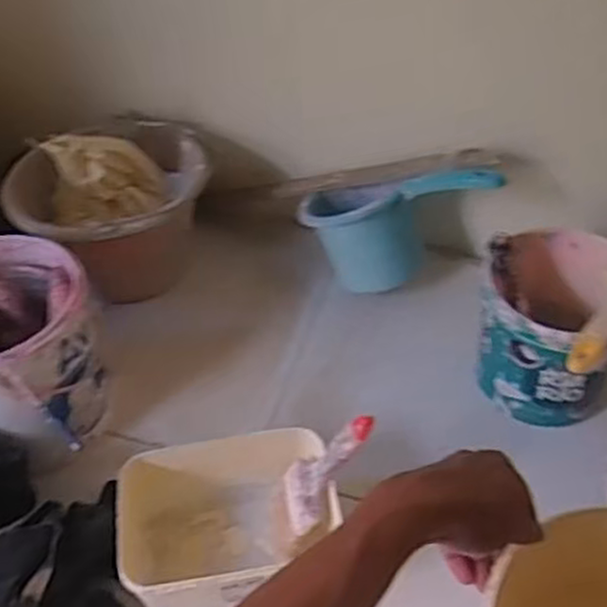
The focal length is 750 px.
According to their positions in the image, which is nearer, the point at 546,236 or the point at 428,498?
the point at 428,498

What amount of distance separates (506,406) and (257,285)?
34.0 centimetres

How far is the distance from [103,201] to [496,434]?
1.829ft

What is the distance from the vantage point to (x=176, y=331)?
3.015 ft

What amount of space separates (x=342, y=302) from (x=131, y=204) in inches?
11.65

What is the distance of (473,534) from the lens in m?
0.460

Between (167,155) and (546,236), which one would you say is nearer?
(546,236)

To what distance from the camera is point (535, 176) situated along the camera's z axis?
98.9 cm

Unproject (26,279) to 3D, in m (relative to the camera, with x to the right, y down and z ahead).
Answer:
(-0.295, -0.025, 0.796)

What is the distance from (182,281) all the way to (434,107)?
46.7 cm

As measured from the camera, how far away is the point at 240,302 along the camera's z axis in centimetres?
94.6

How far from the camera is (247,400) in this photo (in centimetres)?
86.5

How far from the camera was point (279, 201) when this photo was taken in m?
0.983

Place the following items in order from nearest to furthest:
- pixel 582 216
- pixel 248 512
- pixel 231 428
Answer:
pixel 248 512 → pixel 231 428 → pixel 582 216

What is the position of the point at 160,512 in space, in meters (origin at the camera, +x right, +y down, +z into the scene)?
(-0.147, 0.214, 0.770)

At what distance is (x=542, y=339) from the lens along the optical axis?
0.719 m

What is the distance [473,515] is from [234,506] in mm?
361

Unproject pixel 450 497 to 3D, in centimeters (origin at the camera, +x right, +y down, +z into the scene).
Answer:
(8.6, 11.3, 44.1)

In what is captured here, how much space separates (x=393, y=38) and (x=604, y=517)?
0.799 m

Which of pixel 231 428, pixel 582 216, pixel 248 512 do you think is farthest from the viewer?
pixel 582 216

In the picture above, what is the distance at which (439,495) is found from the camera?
437 millimetres

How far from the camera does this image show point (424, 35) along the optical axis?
3.554ft

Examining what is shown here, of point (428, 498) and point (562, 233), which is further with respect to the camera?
point (562, 233)
